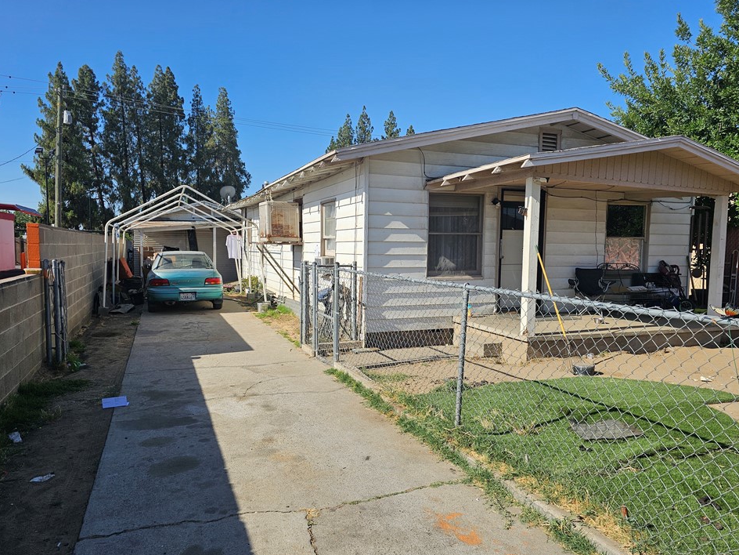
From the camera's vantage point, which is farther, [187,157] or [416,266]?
[187,157]

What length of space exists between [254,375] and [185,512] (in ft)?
10.9

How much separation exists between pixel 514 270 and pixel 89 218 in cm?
3294

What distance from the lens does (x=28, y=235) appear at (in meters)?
6.03

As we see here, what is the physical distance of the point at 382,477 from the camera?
11.9 ft

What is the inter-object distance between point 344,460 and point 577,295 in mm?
6869

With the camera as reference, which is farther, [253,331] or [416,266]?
[253,331]

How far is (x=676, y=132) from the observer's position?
12.1 meters

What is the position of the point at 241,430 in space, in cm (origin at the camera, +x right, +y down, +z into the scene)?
(-120, 143, 448)

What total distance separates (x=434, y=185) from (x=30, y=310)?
5.79 meters

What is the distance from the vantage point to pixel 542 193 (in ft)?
28.7

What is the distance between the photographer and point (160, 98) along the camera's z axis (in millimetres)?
38310

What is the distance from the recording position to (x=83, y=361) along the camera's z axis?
688cm

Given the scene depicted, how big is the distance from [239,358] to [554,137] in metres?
6.80

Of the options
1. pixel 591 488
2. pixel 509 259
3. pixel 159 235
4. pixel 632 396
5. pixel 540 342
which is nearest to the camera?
pixel 591 488

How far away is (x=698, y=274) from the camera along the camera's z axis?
35.3 ft

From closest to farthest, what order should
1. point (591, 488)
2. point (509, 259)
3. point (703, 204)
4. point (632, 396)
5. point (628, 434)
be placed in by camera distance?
point (591, 488) → point (628, 434) → point (632, 396) → point (509, 259) → point (703, 204)

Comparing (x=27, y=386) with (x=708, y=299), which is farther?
(x=708, y=299)

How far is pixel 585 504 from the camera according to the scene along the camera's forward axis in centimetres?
300

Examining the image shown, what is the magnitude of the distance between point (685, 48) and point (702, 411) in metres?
11.6

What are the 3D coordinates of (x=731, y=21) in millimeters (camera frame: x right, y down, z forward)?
(8438, -5959, 11216)

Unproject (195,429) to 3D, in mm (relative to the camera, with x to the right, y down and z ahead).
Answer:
(-1638, 1431, 4504)

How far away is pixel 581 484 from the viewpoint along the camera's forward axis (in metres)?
3.22
